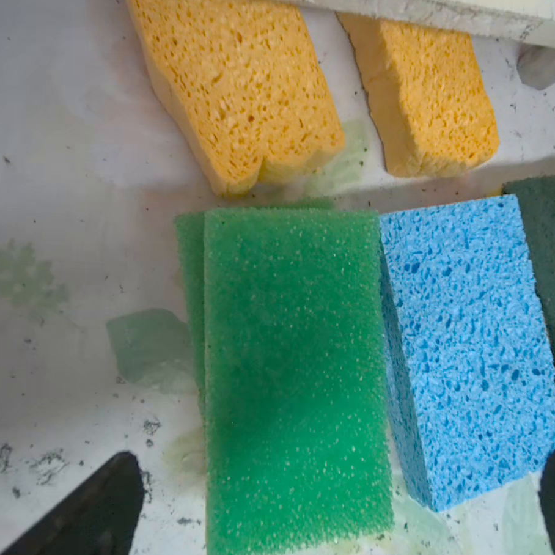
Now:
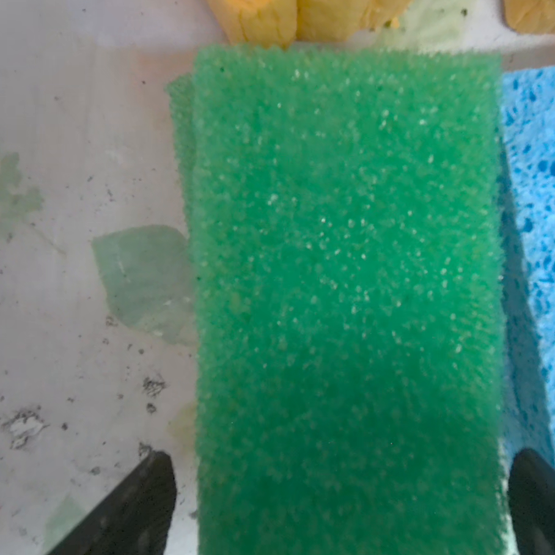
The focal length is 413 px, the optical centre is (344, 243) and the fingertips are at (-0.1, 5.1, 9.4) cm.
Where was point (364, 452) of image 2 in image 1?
[308, 445]
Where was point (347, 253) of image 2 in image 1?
[296, 327]
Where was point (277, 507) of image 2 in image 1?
[257, 484]
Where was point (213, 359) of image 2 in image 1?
[218, 395]
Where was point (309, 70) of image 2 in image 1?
[273, 221]
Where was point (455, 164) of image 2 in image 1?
[356, 272]
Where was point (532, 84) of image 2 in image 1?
[399, 220]
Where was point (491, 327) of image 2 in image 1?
[379, 365]
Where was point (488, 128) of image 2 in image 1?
[373, 251]
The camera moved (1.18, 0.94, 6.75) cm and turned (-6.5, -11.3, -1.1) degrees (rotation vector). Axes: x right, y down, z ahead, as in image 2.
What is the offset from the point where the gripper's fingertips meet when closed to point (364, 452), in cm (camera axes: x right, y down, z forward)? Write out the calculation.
Same point in image 1: (308, 445)
Lens distortion: small, but non-square pixels can throw off triangulation
Depth ≈ 8.7 cm
Right of the camera ≈ 0.4 cm
Down from the camera ≈ 4.2 cm
Offset = (right, down, depth) - fingertips = (0.4, 4.2, 8.7) - (-0.1, 5.1, 9.4) = (0.5, -0.9, -0.7) cm
If I closed now, would that point be between the fingertips? maybe
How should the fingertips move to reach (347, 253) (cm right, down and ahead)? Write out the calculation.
Same point in image 1: (296, 327)
Lens distortion: small
With the camera's turn undone = (296, 327) rotated by (6.5, 11.3, 1.1) degrees = (377, 279)
Shift in x = 377 - 347 = 30 px
Pixels from centre = 377 - 344 = 33 px
Depth = (focal length * move right - pixels from centre * move ahead) / shift = (413 * 1.18 - 33 * 6.75) / 30 = (487.34 - 222.75) / 30 = 264.59 / 30 = 8.8 cm
Right of the camera = (x - centre x) * depth / focal length = (347 - 344) * 8.8 / 413 = 0.1 cm
Down from the camera = (y - centre y) * depth / focal length = (253 - 243) * 8.8 / 413 = 0.2 cm
Offset = (right, down, depth) - fingertips = (0.1, 0.2, 8.8) - (-0.1, 5.1, 9.4) = (0.2, -4.9, -0.6) cm
If I closed now, would that point be between the fingertips? no
